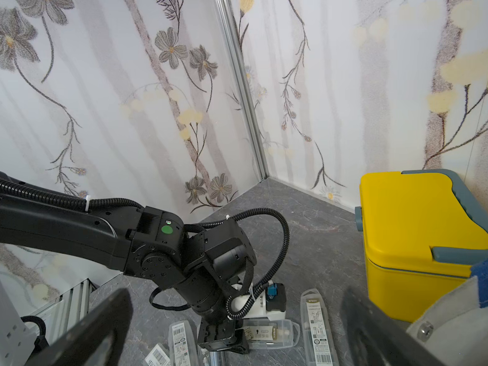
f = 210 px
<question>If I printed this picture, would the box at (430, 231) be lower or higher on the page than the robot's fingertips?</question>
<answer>higher</answer>
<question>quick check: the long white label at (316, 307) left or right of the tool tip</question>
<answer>right</answer>
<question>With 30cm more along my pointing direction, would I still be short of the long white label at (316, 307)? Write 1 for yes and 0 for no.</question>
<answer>0</answer>
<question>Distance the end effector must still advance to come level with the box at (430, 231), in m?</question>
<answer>0.186</answer>
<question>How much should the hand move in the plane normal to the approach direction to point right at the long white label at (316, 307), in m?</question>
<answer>right 0.159 / down 0.293</answer>
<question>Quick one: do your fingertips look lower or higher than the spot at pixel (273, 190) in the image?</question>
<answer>lower</answer>
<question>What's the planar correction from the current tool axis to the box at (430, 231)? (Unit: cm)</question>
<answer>right 29.0 / down 11.2</answer>
